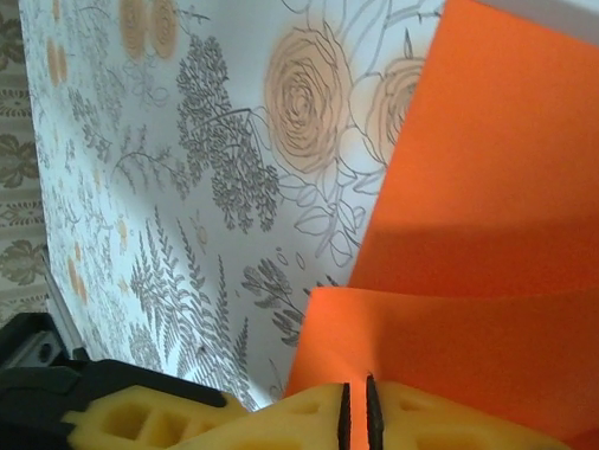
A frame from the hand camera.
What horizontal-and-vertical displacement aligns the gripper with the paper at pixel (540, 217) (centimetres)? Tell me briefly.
Adjust 3.1 cm right and 3.9 cm up.
